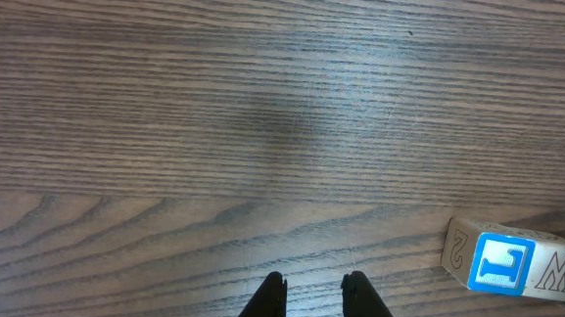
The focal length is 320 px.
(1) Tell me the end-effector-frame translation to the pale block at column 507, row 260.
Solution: 9.8 centimetres to the right, 3.4 centimetres down, 5.2 centimetres forward
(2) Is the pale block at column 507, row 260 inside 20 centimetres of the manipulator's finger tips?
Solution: yep
